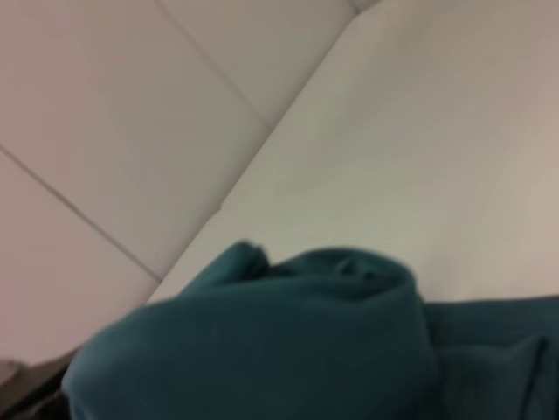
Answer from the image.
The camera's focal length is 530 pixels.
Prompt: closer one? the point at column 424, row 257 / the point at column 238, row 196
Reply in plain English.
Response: Of the point at column 424, row 257 and the point at column 238, row 196, the lower depth value goes to the point at column 424, row 257.

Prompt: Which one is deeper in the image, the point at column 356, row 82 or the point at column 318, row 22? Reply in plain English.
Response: When the point at column 318, row 22 and the point at column 356, row 82 are compared by camera distance, the farther is the point at column 318, row 22.

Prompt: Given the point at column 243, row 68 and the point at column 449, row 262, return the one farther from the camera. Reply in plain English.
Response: Comparing the point at column 449, row 262 and the point at column 243, row 68, the more distant object is the point at column 243, row 68.

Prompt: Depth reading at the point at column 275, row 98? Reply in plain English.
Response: The camera is separated from the point at column 275, row 98 by 110.8 centimetres.

